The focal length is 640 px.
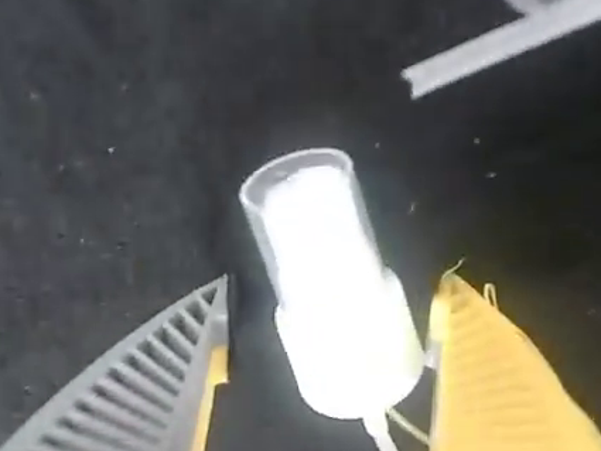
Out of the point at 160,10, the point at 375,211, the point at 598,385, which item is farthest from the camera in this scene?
the point at 598,385

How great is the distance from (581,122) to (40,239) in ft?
0.304

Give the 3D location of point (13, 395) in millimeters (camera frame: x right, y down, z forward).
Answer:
(-60, 35, 136)

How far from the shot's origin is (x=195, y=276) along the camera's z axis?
119mm

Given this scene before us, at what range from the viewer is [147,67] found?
0.308 ft

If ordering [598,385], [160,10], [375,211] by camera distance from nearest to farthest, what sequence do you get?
[160,10] → [375,211] → [598,385]

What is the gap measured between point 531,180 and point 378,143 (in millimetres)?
28

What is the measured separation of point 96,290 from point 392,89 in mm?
65

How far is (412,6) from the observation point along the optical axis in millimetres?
90

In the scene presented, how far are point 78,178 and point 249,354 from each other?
0.050 meters

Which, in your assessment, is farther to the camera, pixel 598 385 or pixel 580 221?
pixel 598 385

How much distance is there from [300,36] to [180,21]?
0.056ft

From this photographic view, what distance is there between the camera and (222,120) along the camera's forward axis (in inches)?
3.90

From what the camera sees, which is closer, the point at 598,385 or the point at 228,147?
the point at 228,147

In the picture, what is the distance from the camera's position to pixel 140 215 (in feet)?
0.360

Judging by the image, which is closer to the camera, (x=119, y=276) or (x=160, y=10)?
(x=160, y=10)

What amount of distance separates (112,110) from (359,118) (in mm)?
38

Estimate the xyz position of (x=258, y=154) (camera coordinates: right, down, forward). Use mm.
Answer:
(-7, -12, 104)

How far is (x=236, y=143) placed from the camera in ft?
0.333

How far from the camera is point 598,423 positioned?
0.145 meters

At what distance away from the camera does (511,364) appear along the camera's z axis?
104 mm

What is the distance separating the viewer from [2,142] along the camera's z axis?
0.101 metres

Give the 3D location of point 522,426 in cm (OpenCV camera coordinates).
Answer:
(3.1, 2.8, 9.2)
